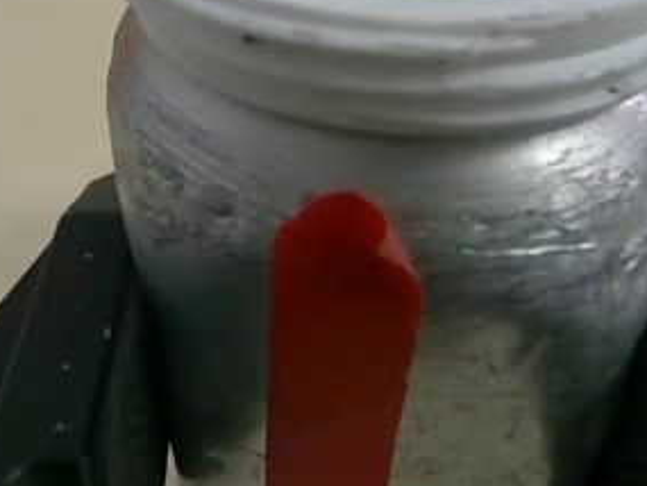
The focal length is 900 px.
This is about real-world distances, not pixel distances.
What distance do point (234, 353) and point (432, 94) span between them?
25 millimetres

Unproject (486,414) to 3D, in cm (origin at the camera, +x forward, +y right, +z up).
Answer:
(6.6, 1.1, -1.2)

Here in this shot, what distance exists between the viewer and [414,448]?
67 millimetres

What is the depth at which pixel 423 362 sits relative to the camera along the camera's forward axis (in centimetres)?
6.2

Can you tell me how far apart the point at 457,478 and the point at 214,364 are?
20 mm

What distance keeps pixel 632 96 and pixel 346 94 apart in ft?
0.06

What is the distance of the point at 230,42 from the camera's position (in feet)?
0.18

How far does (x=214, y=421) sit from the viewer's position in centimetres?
7.3

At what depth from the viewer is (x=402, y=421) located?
0.214 ft

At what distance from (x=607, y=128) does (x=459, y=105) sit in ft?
0.04

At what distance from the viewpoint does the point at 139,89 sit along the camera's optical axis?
6.1 centimetres

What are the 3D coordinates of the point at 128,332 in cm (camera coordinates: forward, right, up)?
(6.8, -1.5, -0.7)

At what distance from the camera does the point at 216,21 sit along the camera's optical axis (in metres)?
0.05

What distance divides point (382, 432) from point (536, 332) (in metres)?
0.01

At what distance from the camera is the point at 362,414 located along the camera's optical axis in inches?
2.53

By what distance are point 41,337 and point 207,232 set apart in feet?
0.05

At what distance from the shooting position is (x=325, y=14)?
0.172 feet

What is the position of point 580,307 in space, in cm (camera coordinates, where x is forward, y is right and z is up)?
(6.2, 1.7, -0.4)
